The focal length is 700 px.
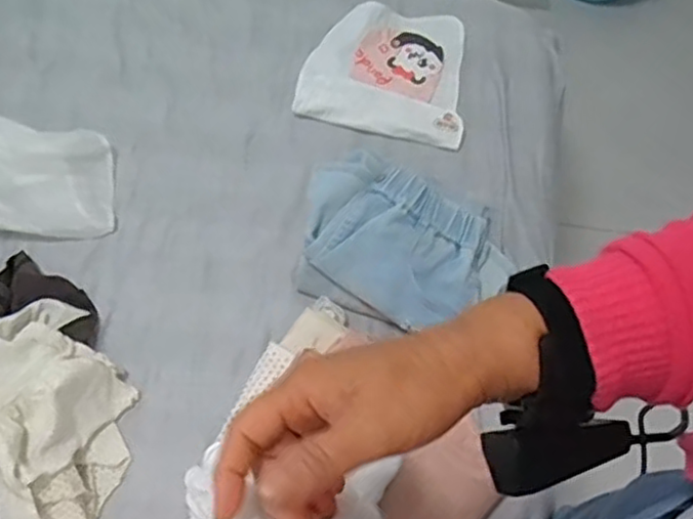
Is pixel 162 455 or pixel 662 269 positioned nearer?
pixel 662 269

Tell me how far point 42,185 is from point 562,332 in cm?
74.0

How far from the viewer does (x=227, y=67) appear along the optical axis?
974mm

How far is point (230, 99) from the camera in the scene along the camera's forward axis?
950 millimetres

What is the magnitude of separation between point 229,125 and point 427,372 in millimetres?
688

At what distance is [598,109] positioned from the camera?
2.06 m

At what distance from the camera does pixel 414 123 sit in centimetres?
93.9

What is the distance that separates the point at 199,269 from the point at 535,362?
1.946 feet

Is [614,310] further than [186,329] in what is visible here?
No

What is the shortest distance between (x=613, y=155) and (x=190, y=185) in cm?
161.0

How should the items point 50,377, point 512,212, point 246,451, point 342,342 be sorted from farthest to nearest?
point 512,212, point 342,342, point 50,377, point 246,451

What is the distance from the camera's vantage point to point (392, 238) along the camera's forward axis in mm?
780

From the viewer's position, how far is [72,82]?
0.96m

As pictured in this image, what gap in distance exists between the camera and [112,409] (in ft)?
2.51

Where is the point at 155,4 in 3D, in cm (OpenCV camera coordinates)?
(-28.1, -37.6, 101.8)

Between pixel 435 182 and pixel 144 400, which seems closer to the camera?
pixel 144 400

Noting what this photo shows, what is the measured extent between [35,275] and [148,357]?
16.1 centimetres

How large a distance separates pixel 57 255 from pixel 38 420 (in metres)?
0.22

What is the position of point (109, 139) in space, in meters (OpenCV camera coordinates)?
(-0.312, -0.158, 0.915)

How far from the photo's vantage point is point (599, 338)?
32.3 cm

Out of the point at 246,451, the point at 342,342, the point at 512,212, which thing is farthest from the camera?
the point at 512,212

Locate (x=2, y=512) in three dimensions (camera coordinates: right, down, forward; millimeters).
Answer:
(-323, 237, 668)

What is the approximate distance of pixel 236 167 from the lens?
35.74 inches
